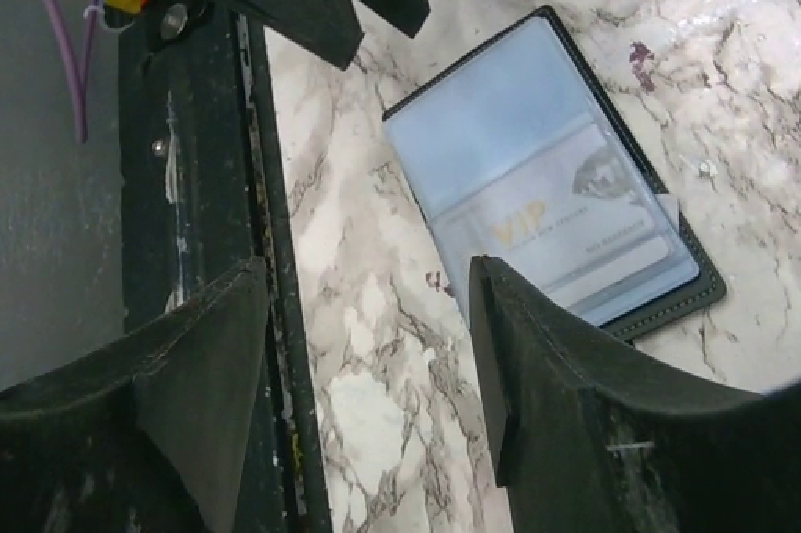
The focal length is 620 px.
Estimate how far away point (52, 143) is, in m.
0.54
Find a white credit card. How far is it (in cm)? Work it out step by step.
Position in the image: (563, 217)
Opposite edges: (512, 170), (585, 295)
Size in pixels = sqrt((585 - 512)**2 + (295 - 170)**2) = 145 px
Physical size ~ 6.3 cm
Distance from the camera = focal length * physical size / size in pixels = 620 * 6.3 / 145 = 26.9 cm
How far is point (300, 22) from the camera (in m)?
0.20
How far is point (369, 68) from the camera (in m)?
0.36
